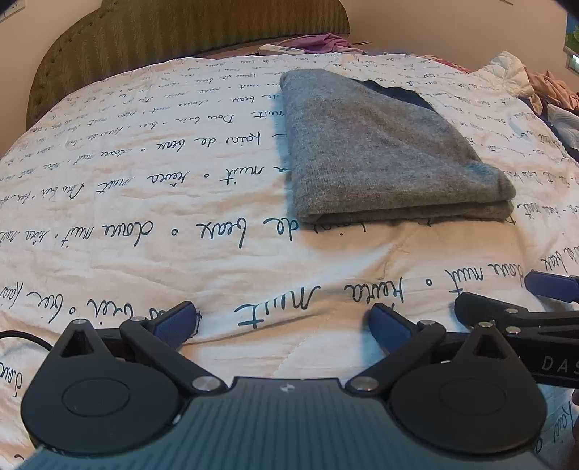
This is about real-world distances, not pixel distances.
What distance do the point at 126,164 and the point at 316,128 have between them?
0.20m

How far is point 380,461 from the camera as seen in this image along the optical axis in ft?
0.12

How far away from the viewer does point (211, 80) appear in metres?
0.43

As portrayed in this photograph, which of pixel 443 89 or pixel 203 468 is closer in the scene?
pixel 203 468

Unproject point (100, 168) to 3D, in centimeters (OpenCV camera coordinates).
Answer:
(-20.2, -8.2, 23.7)

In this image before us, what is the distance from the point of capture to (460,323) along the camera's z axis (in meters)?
0.13

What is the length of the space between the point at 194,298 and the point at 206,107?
0.29 m

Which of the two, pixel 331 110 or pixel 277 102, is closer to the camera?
pixel 331 110

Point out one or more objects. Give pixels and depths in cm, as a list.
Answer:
- quilt [144,217]: 18.9 cm

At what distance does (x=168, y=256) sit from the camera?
166 millimetres

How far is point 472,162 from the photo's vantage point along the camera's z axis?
202 millimetres

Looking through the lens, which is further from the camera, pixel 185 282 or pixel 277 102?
pixel 277 102

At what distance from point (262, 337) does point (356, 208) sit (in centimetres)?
10.2

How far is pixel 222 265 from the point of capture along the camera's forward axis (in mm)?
164

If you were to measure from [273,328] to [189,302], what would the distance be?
46 mm

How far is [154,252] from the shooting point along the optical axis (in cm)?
16.7

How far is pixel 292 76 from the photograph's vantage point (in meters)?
0.29

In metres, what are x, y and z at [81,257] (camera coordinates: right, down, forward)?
(-0.153, 0.011, 0.160)
